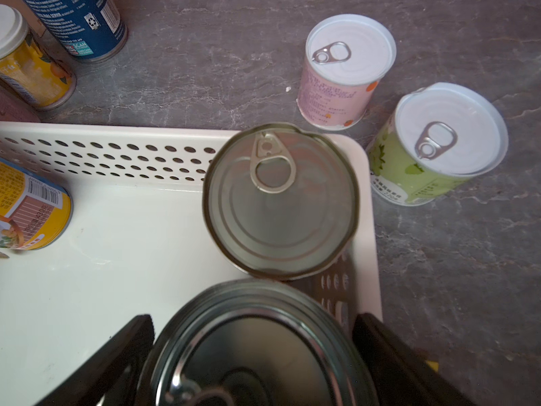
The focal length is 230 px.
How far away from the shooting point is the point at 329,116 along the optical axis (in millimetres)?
232

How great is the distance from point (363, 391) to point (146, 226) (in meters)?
0.202

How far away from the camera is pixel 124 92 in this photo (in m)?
0.263

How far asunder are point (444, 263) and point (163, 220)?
25.3cm

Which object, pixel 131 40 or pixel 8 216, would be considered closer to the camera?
pixel 8 216

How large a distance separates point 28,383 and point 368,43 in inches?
15.27

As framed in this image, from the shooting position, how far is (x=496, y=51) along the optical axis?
284 millimetres

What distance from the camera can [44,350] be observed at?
17.6 cm

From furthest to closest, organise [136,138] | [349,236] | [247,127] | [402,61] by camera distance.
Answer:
[402,61]
[247,127]
[136,138]
[349,236]

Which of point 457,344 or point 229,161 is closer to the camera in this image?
point 229,161

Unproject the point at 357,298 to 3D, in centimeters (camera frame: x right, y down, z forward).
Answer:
(4.4, 4.6, 12.2)

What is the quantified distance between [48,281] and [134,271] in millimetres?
82

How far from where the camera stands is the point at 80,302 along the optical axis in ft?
0.616

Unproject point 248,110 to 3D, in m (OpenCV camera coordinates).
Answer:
(-0.026, -0.098, 0.256)

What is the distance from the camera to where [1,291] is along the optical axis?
0.188 meters

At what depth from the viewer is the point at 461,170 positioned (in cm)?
17.0

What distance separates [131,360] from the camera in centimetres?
8.0

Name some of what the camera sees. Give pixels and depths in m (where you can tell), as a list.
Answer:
- dark pull-tab can [280,200]: 0.109 m
- wide metal can [256,351]
- white perforated basket [106,154]: 0.172 m
